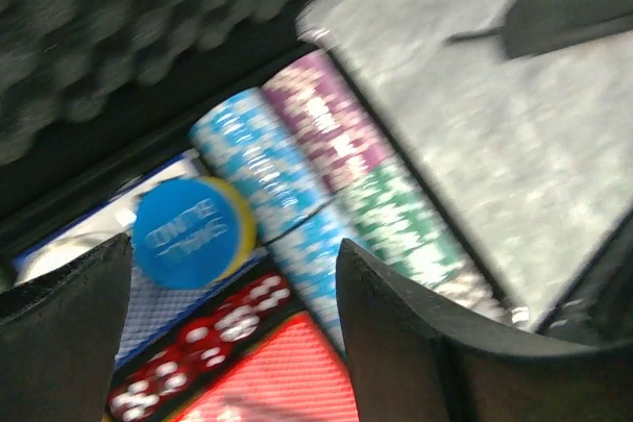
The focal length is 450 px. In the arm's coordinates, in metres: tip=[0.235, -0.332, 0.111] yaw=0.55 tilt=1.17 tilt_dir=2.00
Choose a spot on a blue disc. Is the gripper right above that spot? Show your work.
Blue disc: at (187, 233)
Spot straight below the gripper: (203, 263)
Error right in the image ≈ -0.007 m
Error up in the image ≈ 0.013 m
Image right, in the arm's axes = (cos(yaw), sin(yaw)) = (cos(0.55), sin(0.55)) = (0.853, 0.523)
Image up, in the arm's axes = (-sin(yaw), cos(yaw)) = (-0.523, 0.853)
Move = error right · image right + error up · image up = -0.007 · (0.853, 0.523) + 0.013 · (-0.523, 0.853) = (-0.013, 0.007) m
Target = tip + move = (0.235, -0.332) + (-0.013, 0.007) = (0.222, -0.325) m
Distance to move = √((-0.013)² + 0.007²) = 0.015 m
Lined up (within 0.02 m)? 0.015 < 0.02, so yes
